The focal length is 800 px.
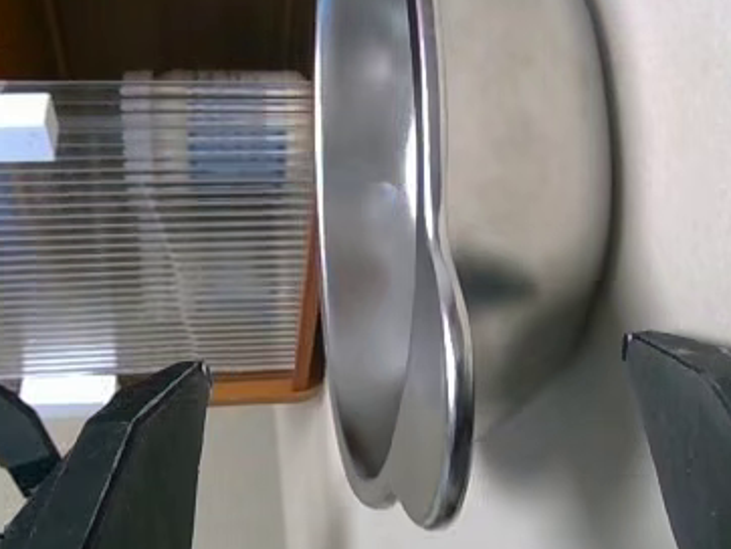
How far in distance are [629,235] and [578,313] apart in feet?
0.05

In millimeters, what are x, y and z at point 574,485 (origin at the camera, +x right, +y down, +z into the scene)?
(41, 42, 155)

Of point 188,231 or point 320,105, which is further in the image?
point 188,231

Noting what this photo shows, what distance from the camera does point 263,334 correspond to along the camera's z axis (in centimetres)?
51.1

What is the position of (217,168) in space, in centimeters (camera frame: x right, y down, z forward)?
(-7.9, -5.6, 41.6)

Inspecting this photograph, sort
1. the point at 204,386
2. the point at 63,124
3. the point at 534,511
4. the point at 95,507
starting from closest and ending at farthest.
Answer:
the point at 95,507 → the point at 204,386 → the point at 534,511 → the point at 63,124

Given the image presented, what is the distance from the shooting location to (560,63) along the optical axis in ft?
0.40

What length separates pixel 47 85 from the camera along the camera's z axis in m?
0.37

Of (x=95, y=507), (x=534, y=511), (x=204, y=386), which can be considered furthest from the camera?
(x=534, y=511)

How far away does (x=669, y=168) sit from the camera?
5.02 inches

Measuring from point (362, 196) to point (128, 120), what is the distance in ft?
0.62

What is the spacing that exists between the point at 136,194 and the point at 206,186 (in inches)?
1.50

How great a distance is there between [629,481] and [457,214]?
0.06 metres

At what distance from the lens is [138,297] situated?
0.47m

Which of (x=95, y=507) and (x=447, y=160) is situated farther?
(x=447, y=160)

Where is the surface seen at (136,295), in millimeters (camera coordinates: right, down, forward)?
(-140, 13, 474)

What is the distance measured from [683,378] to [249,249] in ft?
1.26

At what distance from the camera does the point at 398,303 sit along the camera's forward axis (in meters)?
0.23

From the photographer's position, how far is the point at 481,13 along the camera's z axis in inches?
4.54

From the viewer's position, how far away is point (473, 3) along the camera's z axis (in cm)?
11.5

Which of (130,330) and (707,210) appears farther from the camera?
(130,330)

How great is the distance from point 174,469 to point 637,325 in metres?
0.08

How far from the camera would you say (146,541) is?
7.8 centimetres
